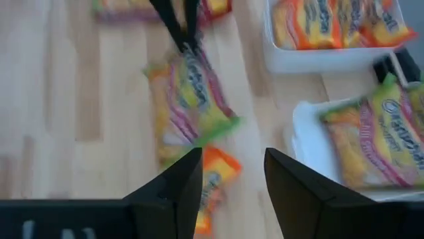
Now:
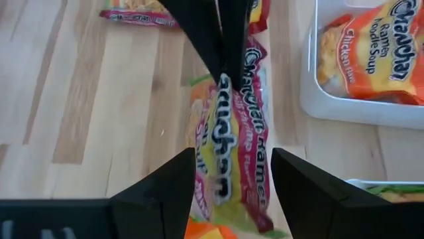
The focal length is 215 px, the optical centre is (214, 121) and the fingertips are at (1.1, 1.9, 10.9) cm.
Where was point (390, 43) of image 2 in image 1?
[316, 11]
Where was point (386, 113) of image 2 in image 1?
[324, 60]
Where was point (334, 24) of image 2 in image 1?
[280, 1]
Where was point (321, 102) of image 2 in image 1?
[279, 58]
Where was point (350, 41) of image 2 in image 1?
[292, 12]
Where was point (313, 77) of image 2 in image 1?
[271, 42]
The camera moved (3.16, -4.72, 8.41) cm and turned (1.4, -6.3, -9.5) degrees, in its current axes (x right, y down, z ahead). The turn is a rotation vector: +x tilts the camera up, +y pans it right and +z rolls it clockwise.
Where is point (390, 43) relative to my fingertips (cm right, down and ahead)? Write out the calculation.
In image 1: (316, 11)
Lens distortion: small
Corrected for the turn = (316, 11) rotated by (-1.4, 6.3, 9.5) degrees = (363, 32)
Parallax in x = 363 − 390 = -27 px
Pixels from centre = 363 − 214 = 149 px
Depth = (focal length × move right − pixels from centre × move ahead) / parallax = (215 × 3.16 − 149 × 8.41) / (-27) = (679.4 − 1253.09) / (-27) = -573.69 / (-27) = 21.2 cm
Right of the camera ≈ 17.7 cm
Down from the camera ≈ -7.8 cm
From the fingertips = (right, down, depth) − fingertips = (17.7, -7.8, 21.2) − (1.1, 1.9, 10.9) = (16.6, -9.7, 10.3) cm
Between the fingers? no
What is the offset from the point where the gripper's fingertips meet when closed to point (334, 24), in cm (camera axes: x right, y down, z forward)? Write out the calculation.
In image 1: (280, 1)
Lens distortion: small
Corrected for the turn = (280, 1) rotated by (-1.4, 6.3, 9.5) degrees = (325, 17)
Parallax in x = 325 − 334 = -9 px, too small to triangulate
Estimated depth ≈ 27.9 cm
Right of the camera ≈ 15.9 cm
Down from the camera ≈ -12.7 cm
From the fingertips = (right, down, depth) − fingertips = (15.9, -12.7, 27.9) − (1.1, 1.9, 10.9) = (14.8, -14.6, 17.0) cm
Between the fingers? no
